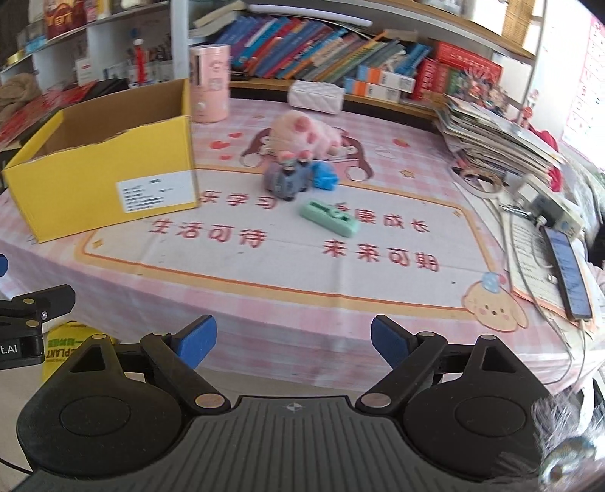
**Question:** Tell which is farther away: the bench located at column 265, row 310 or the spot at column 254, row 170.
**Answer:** the spot at column 254, row 170

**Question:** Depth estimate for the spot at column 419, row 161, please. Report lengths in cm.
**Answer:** 47.3 cm

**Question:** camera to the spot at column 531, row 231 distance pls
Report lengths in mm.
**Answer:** 341 mm

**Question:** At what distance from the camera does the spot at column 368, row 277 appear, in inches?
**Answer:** 10.6 in

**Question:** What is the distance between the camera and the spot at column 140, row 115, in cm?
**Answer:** 38.2 cm

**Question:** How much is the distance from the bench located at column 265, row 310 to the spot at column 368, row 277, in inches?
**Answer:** 4.2 in

